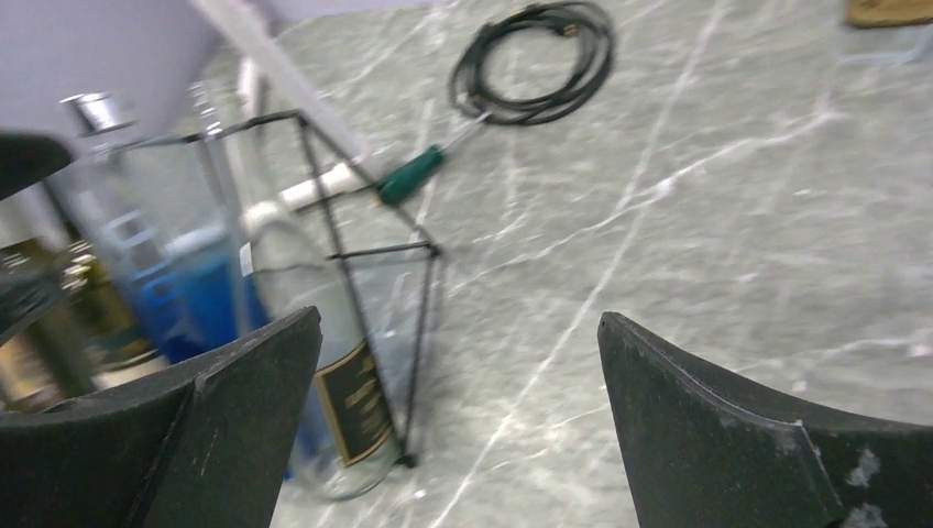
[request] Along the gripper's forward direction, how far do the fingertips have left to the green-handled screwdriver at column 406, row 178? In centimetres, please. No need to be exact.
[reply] About 31 cm along the axis.
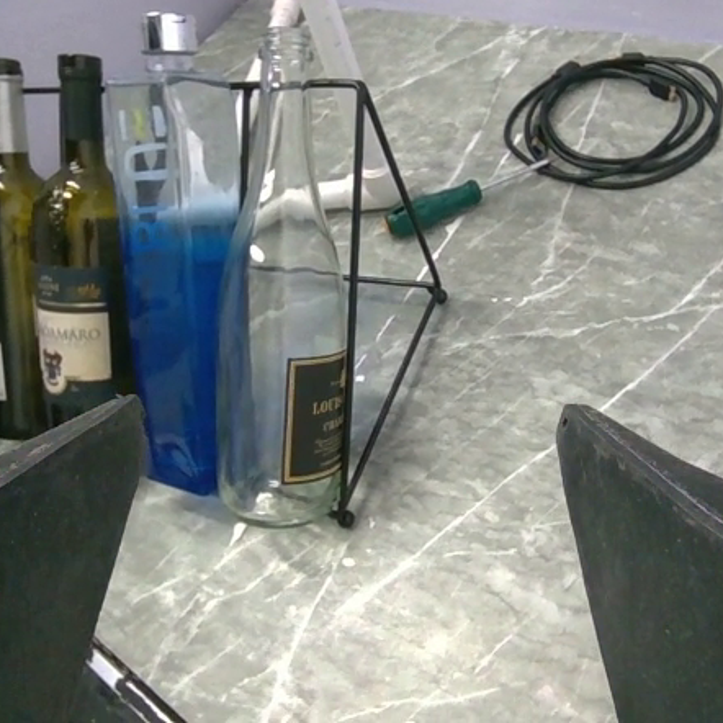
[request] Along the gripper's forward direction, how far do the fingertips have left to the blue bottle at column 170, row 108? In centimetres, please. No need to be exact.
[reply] About 30 cm along the axis.
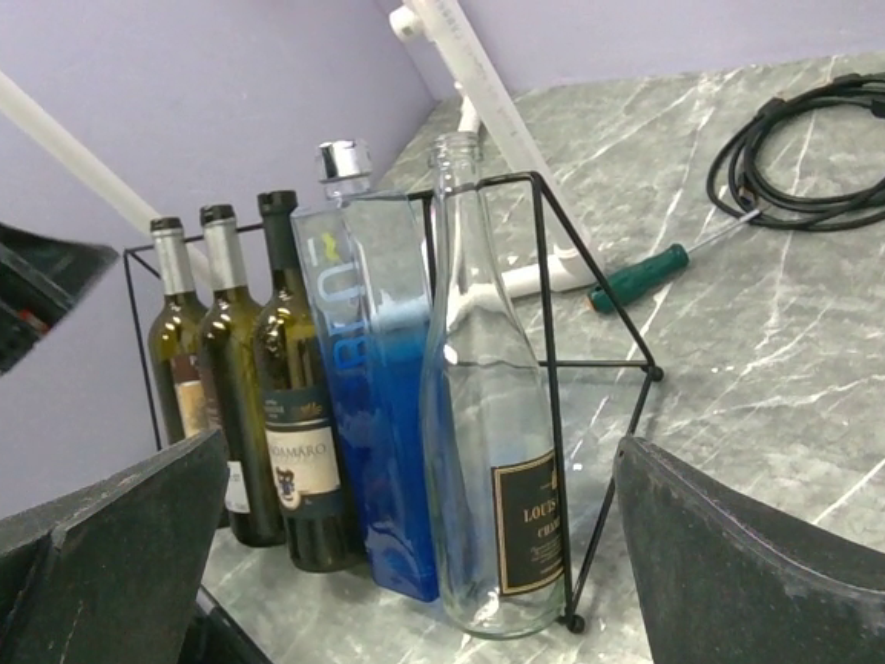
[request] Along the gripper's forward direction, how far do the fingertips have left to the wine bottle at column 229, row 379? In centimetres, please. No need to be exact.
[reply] About 26 cm along the axis.
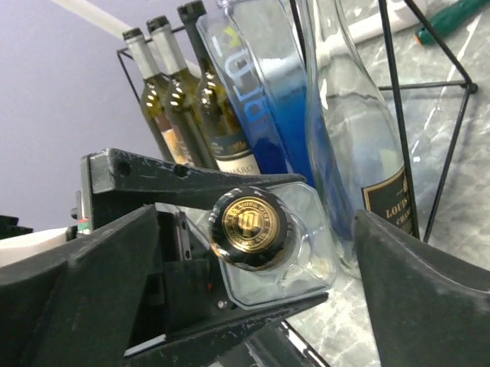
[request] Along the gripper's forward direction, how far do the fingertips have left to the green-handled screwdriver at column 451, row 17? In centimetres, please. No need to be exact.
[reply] About 30 cm along the axis.
